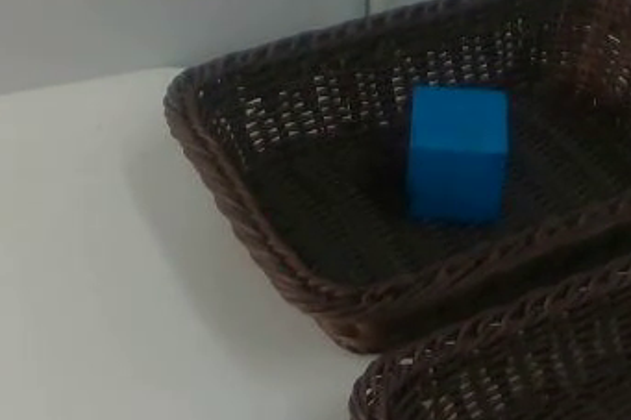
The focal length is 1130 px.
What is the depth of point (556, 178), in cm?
63.0
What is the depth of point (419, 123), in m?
0.57
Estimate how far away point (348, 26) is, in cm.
62.1
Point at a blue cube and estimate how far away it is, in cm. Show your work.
Pixel: (457, 123)
Edge pixels: (454, 220), (461, 89)
Size in the image = sqrt((461 - 454)**2 + (220 - 89)**2) = 131 px
True size ~ 6.8 cm
Depth = focal length * true size / size in the image = 1130 * 6.8 / 131 = 58.7 cm
